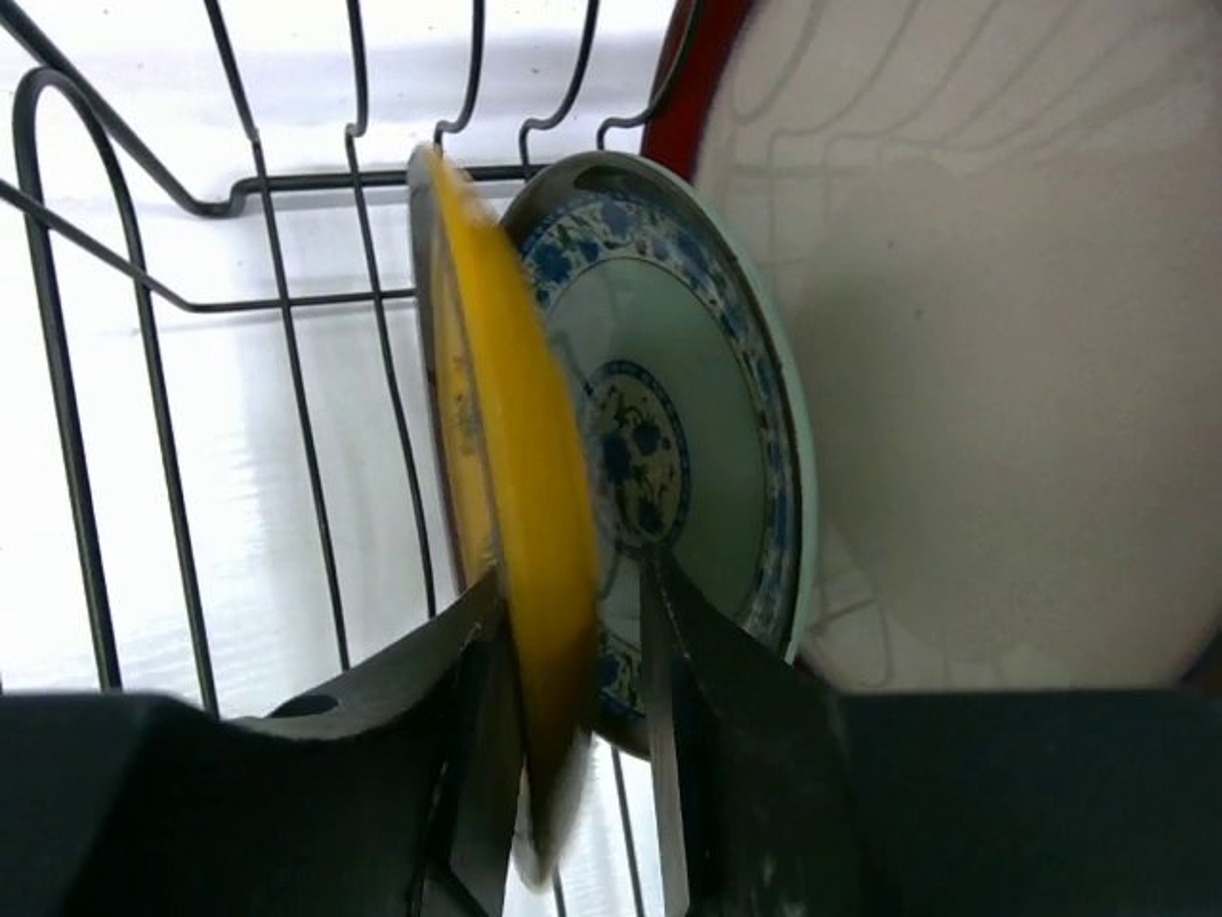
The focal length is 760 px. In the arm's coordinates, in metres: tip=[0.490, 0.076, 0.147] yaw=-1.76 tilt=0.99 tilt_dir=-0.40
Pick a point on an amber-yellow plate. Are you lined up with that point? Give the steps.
Amber-yellow plate: pixel (516, 488)
Going straight down, the gripper lands at: (501, 548)
Error right in the image ≈ -0.019 m
Error up in the image ≈ 0.013 m
Image right, in the arm's axes = (cos(yaw), sin(yaw)) = (cos(-1.76), sin(-1.76)) = (-0.188, -0.982)
Image up, in the arm's axes = (-sin(yaw), cos(yaw)) = (0.982, -0.188)
Move = error right × image right + error up × image up = -0.019 × (-0.188, -0.982) + 0.013 × (0.982, -0.188) = (0.016, 0.016) m
Goal = tip + move = (0.490, 0.076) + (0.016, 0.016) = (0.506, 0.092) m
Length of the move = √(0.016² + 0.016²) = 0.023 m
Lined up (within 0.02 m)? 0.023 ≥ 0.02, so no
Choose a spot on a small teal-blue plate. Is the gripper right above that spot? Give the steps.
Small teal-blue plate: pixel (655, 306)
Going straight down, the gripper lands at: (501, 548)
Error right in the image ≈ 0.023 m
Error up in the image ≈ 0.059 m
Image right, in the arm's axes = (cos(yaw), sin(yaw)) = (cos(-1.76), sin(-1.76)) = (-0.188, -0.982)
Image up, in the arm's axes = (-sin(yaw), cos(yaw)) = (0.982, -0.188)
Move = error right × image right + error up × image up = 0.023 × (-0.188, -0.982) + 0.059 × (0.982, -0.188) = (0.054, -0.034) m
Goal = tip + move = (0.490, 0.076) + (0.054, -0.034) = (0.544, 0.042) m
Length of the move = √(0.054² + (-0.034)²) = 0.064 m
Lined up (within 0.02 m)? 0.064 ≥ 0.02, so no
